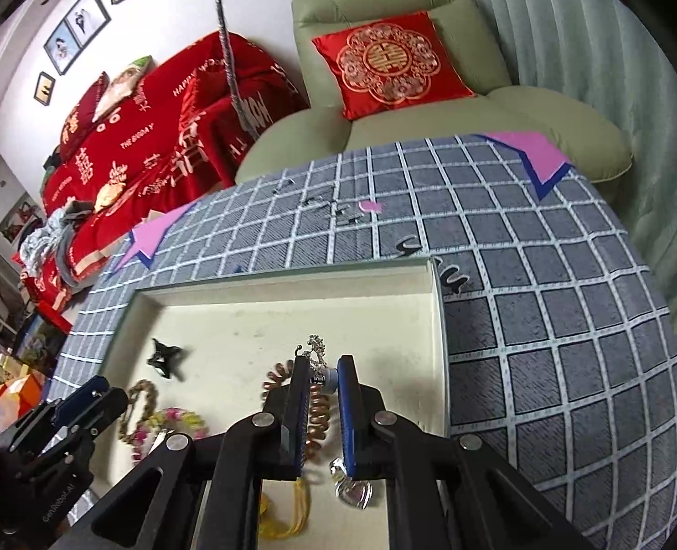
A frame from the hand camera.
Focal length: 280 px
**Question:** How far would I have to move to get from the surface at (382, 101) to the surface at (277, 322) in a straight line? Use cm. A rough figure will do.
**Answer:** 76

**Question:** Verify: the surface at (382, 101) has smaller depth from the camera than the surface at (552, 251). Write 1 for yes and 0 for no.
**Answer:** 0

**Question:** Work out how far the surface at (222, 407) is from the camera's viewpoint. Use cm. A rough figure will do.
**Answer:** 17

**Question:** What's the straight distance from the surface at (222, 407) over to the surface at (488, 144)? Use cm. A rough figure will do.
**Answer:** 39

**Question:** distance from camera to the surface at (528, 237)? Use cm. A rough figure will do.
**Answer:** 19

